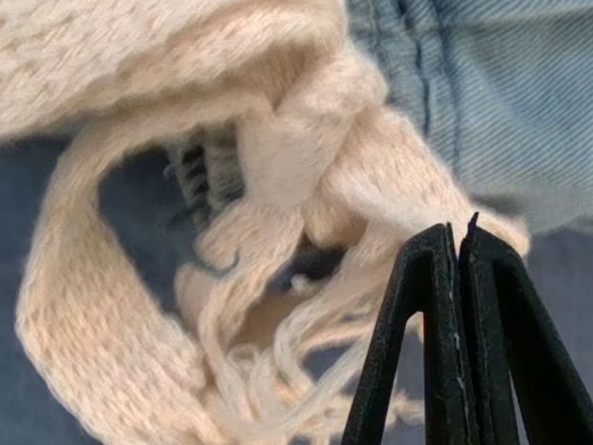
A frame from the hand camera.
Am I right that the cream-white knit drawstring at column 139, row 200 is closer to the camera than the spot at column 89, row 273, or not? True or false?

False.

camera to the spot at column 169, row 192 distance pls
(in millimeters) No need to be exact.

182

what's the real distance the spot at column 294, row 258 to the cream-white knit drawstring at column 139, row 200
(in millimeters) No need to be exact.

55

